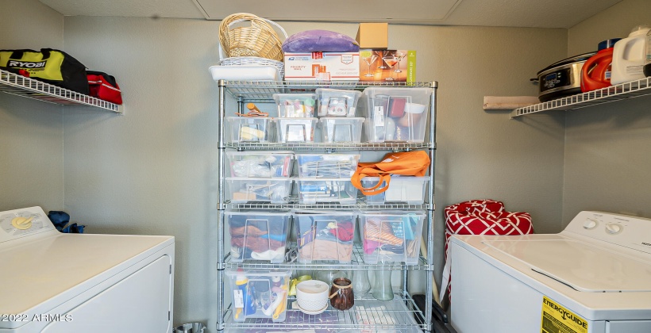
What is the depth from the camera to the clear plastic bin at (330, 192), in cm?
138.2
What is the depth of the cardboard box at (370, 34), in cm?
137.3
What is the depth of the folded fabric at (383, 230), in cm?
138.4
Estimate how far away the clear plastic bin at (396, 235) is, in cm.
138.3
